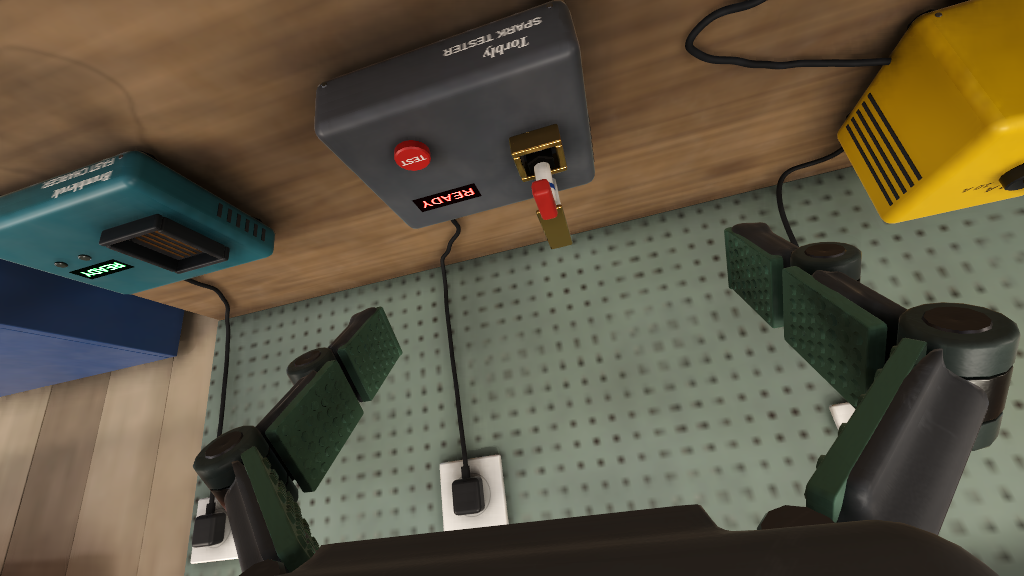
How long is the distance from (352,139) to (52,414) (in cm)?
97.3

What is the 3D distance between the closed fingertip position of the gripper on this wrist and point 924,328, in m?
0.111

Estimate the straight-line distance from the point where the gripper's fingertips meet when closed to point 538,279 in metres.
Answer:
0.442

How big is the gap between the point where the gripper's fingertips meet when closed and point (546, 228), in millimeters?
171

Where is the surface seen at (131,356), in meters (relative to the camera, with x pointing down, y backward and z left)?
(0.116, -0.707, 0.646)

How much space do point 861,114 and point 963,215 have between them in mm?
224

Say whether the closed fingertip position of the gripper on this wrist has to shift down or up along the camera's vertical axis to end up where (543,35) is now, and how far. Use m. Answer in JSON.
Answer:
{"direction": "up", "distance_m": 0.169}

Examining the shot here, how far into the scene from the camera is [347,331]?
6.30 inches

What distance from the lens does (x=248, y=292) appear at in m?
0.655

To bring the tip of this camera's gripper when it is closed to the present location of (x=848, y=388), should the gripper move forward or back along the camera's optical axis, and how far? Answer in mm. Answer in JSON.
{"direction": "back", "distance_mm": 73}

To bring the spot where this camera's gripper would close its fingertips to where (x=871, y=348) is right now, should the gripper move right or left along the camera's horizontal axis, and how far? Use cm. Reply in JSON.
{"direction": "right", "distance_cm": 6.1}

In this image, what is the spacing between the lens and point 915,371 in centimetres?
7.2

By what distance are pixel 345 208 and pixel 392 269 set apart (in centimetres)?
17.4

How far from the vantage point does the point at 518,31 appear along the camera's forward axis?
280 millimetres

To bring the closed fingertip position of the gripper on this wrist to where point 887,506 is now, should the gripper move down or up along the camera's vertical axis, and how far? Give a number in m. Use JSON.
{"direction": "down", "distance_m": 0.027}

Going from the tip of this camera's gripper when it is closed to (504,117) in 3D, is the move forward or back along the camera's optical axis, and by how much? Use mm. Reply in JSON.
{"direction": "forward", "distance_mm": 141}

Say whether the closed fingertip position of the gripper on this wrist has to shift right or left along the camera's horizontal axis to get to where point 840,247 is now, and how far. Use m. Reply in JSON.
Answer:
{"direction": "right", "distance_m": 0.076}

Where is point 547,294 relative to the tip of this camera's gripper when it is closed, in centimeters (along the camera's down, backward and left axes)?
(0.6, -43.0, -3.7)

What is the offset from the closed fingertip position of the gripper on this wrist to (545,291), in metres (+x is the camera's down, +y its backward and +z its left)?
(0.002, -0.432, -0.034)

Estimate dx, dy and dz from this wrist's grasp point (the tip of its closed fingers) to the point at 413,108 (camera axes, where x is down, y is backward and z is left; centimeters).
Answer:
(-12.9, -12.2, 8.3)
